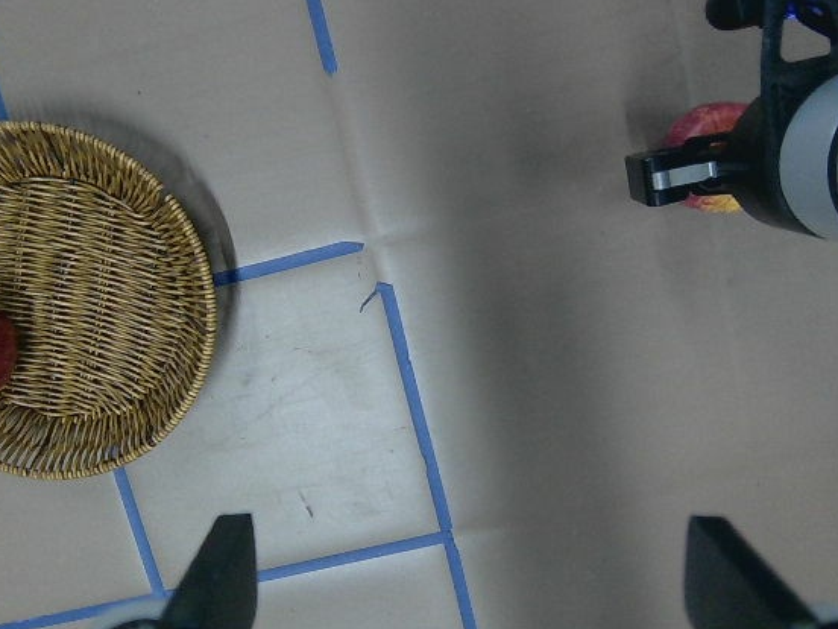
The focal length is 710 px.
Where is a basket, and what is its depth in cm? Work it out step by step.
Position in the image: (37, 221)
Endpoints: (62, 128), (62, 477)
Apparent size = 477 - 128 = 349 px
Actual size: about 24.4 cm
Depth = focal length * actual size / apparent size = 710 * 24.4 / 349 = 49.6 cm
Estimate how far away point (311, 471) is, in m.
0.539
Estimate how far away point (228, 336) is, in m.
0.518
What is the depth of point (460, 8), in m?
0.474
